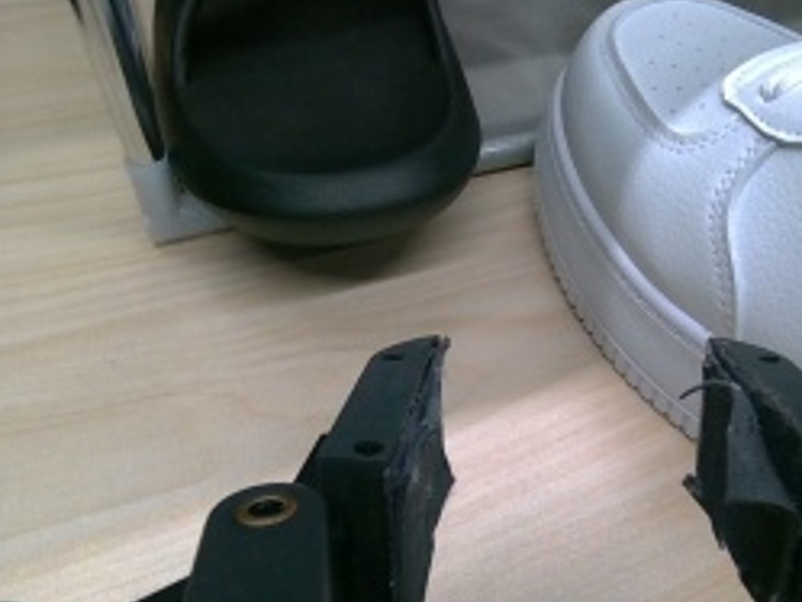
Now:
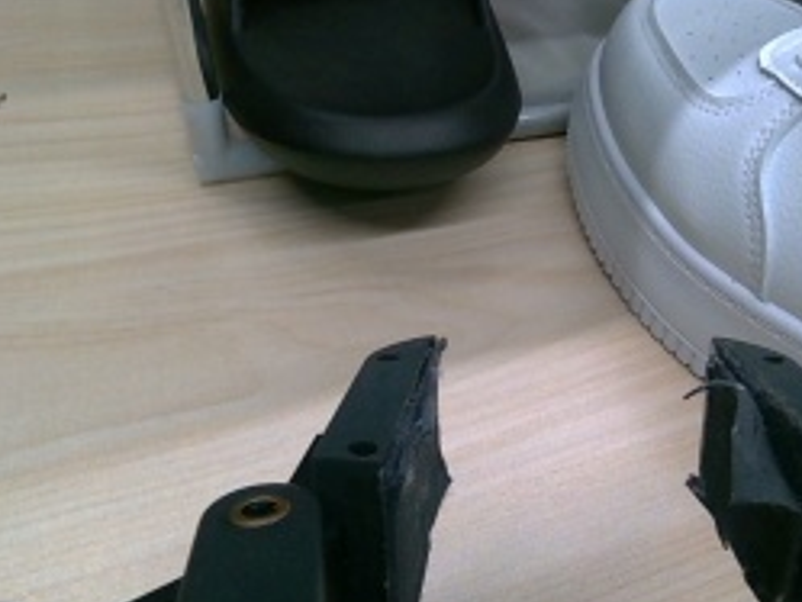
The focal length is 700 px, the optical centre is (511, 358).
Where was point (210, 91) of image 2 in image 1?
[154, 152]
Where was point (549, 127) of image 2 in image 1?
[514, 159]
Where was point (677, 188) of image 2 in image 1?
[643, 232]
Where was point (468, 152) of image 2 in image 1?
[425, 202]
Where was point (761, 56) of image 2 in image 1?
[725, 87]
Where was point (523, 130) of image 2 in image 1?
[488, 163]
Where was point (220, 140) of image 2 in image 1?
[169, 199]
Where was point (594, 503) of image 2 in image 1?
[568, 578]
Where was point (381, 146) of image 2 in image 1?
[331, 203]
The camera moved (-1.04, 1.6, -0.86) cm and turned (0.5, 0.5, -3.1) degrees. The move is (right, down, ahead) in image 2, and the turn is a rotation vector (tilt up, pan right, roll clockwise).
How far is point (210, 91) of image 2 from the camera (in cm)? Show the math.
Same point in image 1: (154, 152)
Lens distortion: small
With the camera's turn undone = (154, 152) rotated by (-0.5, -0.5, 3.1) degrees = (159, 139)
Parallax in x = 159 − 210 = -51 px
Pixels from centre = 159 − 511 = -352 px
Depth = (focal length × move right − pixels from centre × move ahead) ÷ parallax = (700 × (-1.04) − (-352) × (-0.86)) ÷ (-51) = (-728 − 302.72) ÷ (-51) = -1030.72 ÷ (-51) = 20.2 cm
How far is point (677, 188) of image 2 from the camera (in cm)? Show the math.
Same point in image 1: (643, 232)
Lens distortion: small
With the camera's turn undone = (643, 232) rotated by (-0.5, -0.5, 3.1) degrees = (643, 246)
Parallax in y = 246 − 188 = 58 px
Pixels from centre = 246 − 358 = -112 px
Depth = (focal length × move down − pixels from centre × move ahead) ÷ parallax = (700 × 1.6 − (-112) × (-0.86)) ÷ 58 = (1120 − 96.32) ÷ 58 = 1023.68 ÷ 58 = 17.6 cm
